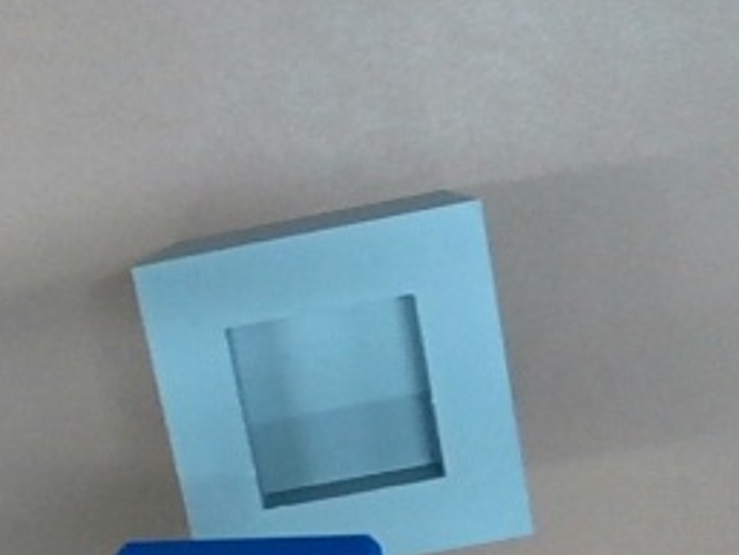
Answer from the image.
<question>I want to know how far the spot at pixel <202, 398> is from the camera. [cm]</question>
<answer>28.7</answer>
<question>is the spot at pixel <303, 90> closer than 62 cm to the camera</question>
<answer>yes</answer>
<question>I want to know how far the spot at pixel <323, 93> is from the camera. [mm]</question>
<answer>356</answer>
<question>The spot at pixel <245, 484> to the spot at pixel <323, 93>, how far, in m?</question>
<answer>0.131</answer>
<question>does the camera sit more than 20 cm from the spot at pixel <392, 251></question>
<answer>yes</answer>
